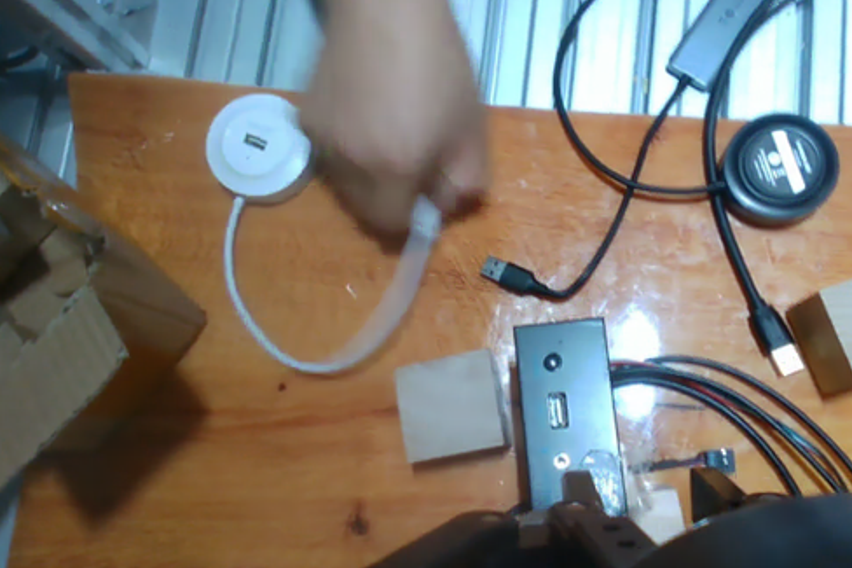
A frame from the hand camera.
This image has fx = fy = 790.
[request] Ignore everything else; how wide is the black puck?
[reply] approximately 0.060 m
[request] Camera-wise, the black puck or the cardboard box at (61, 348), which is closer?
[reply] the cardboard box
